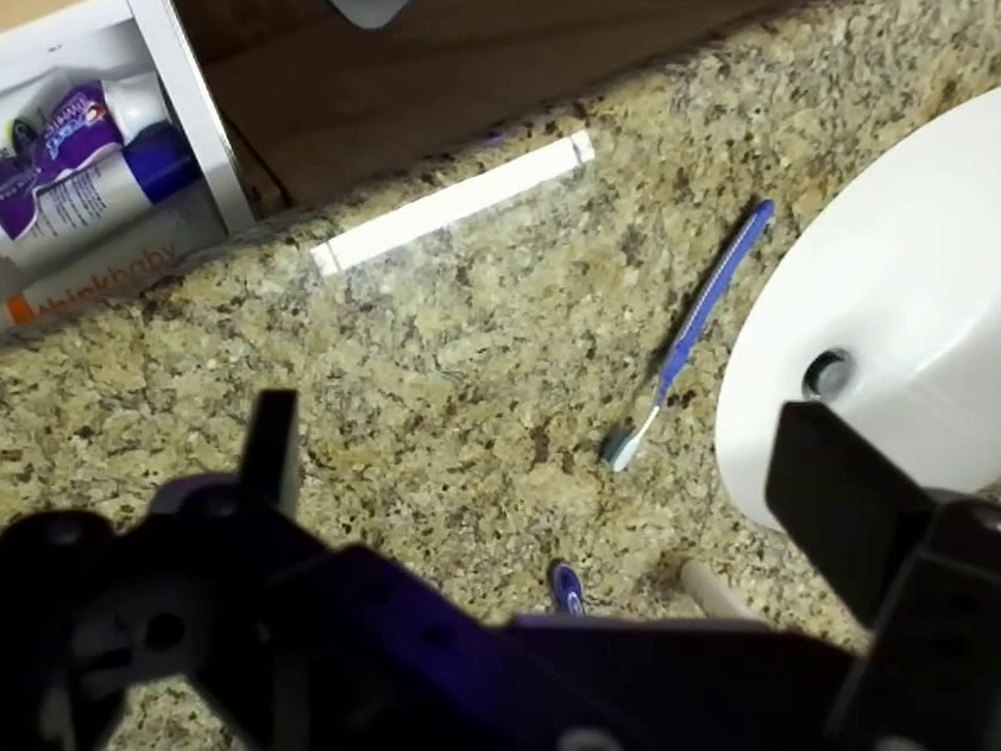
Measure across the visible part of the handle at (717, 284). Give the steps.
Real size ≈ 12.9 cm
Endpoints: (657, 388), (767, 200)
Size in pixels = √((767 - 657)² + (388 - 200)²) = 218 px
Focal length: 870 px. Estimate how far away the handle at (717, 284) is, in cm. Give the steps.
Distance = focal length · real size / size in pixels = 870 · 12.9 / 218 = 51.5 cm
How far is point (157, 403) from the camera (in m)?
0.459
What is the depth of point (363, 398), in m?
0.493
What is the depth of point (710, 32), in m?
0.488
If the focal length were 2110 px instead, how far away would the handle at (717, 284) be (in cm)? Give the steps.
Distance = focal length · real size / size in pixels = 2110 · 12.9 / 218 = 124.9 cm
